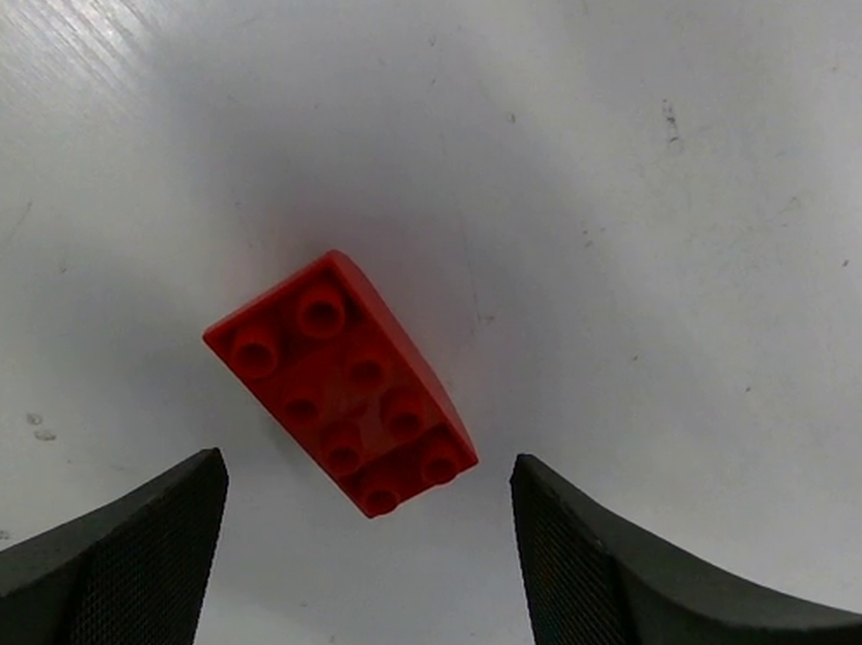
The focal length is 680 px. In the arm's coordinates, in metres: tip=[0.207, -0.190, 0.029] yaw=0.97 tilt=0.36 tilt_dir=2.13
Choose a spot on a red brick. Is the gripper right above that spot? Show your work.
Red brick: pixel (344, 384)
Going straight down, the gripper lands at: (362, 452)
Offset right in the picture: about -0.004 m
Offset up in the picture: about 0.018 m
Picture right, in the arm's axes = (cos(yaw), sin(yaw)) = (cos(0.97), sin(0.97)) = (0.565, 0.825)
Picture up, in the arm's axes = (-sin(yaw), cos(yaw)) = (-0.825, 0.565)
Move = offset right * picture right + offset up * picture up = -0.004 * (0.565, 0.825) + 0.018 * (-0.825, 0.565) = (-0.017, 0.007) m
Target = tip + move = (0.207, -0.190) + (-0.017, 0.007) = (0.190, -0.183) m
Distance to move = sqrt((-0.017)^2 + 0.007^2) = 0.018 m
Lined up (within 0.02 m)? 0.018 < 0.02, so yes
